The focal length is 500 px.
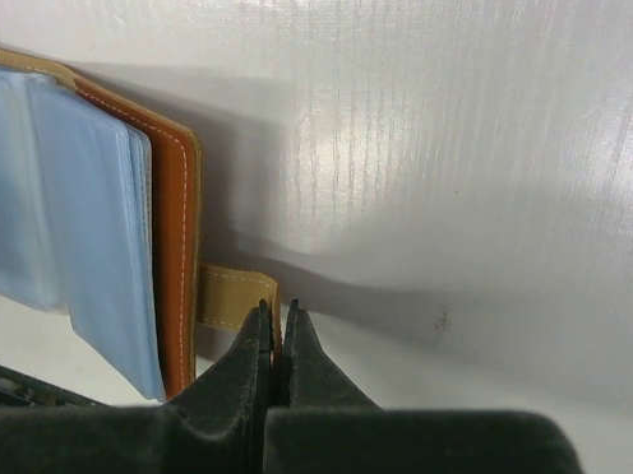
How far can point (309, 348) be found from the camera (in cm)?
10.8

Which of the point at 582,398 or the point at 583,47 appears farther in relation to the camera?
the point at 582,398

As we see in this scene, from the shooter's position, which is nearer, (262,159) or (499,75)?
(499,75)

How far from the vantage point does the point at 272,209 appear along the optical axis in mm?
149

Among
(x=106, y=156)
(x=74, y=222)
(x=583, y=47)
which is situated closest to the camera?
(x=583, y=47)

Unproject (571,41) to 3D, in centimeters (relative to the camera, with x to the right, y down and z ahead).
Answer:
(5.2, -4.0, 10.4)

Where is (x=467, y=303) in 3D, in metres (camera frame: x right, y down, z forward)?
(0.041, 0.018, 0.136)

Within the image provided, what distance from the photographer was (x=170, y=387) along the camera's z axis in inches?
6.22

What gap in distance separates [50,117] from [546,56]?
0.131m

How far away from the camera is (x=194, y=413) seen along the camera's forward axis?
0.245 ft

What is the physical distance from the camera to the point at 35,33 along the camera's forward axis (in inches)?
6.25

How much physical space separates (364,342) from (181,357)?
56 millimetres

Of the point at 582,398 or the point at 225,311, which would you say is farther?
the point at 225,311

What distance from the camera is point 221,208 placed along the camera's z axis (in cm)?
15.6

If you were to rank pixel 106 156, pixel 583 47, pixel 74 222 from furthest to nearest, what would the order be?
pixel 74 222
pixel 106 156
pixel 583 47

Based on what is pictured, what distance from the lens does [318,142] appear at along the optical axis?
0.135m

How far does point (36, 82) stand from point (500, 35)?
0.433 ft

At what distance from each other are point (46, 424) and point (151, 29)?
0.437 feet

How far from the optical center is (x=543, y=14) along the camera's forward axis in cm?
10.4

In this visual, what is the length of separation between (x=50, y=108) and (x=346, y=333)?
0.110 metres

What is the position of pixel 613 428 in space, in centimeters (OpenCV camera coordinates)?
(8.0, 5.2, 13.4)

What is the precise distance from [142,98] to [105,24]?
0.023 meters

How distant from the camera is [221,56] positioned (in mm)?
136
